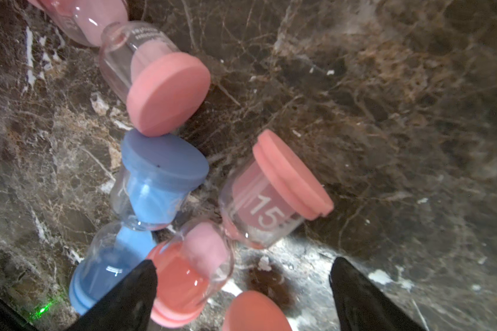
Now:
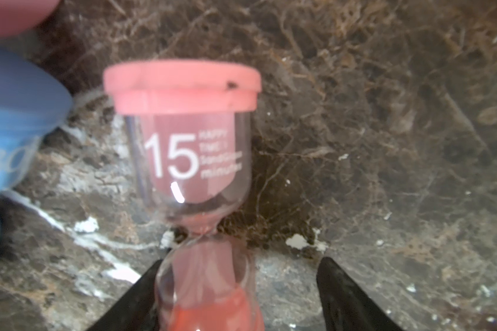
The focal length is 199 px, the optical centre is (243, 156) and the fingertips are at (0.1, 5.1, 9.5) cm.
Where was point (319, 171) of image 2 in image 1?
[398, 213]
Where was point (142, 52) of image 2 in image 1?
[250, 127]
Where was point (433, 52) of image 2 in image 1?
out of view
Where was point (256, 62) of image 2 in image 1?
[334, 128]
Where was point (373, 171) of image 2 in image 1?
[458, 214]
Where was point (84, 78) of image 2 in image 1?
[212, 146]
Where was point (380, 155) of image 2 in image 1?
[464, 200]
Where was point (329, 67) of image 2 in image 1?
[401, 126]
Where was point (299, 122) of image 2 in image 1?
[375, 171]
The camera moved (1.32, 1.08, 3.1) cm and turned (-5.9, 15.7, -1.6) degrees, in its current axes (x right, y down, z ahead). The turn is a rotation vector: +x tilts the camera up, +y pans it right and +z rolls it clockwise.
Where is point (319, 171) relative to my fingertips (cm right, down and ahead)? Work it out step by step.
Same point in image 1: (398, 213)
Lens distortion: small, but non-square pixels can throw off triangulation
Estimated depth: about 8.9 cm
Right of the camera = (x - centre x) * depth / focal length = (319 - 243) * 8.9 / 199 = 3.4 cm
Down from the camera = (y - centre y) * depth / focal length = (171 - 156) * 8.9 / 199 = 0.7 cm
Offset = (right, down, depth) - fingertips = (3.4, 0.7, 8.9) - (0.1, 5.1, 9.5) = (3.3, -4.4, -0.6) cm
If I closed now, would that point be between the fingertips? no
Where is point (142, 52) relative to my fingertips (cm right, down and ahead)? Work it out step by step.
Same point in image 1: (250, 127)
Lens distortion: small
With the camera's turn undone = (250, 127) rotated by (5.9, -15.7, 1.6) degrees = (195, 104)
Shift in x = 195 - 142 = 53 px
Pixels from centre = 195 - 243 = -48 px
Depth = (focal length * move right - pixels from centre * move ahead) / shift = (199 * 1.32 - (-48) * 3.1) / 53 = (262.68 - (-148.8)) / 53 = 411.48 / 53 = 7.8 cm
Right of the camera: about -4.0 cm
Down from the camera: about -3.8 cm
Offset = (right, down, depth) - fingertips = (-4.0, -3.8, 7.8) - (0.1, 5.1, 9.5) = (-4.1, -8.9, -1.7) cm
If I closed now, would that point be between the fingertips? no
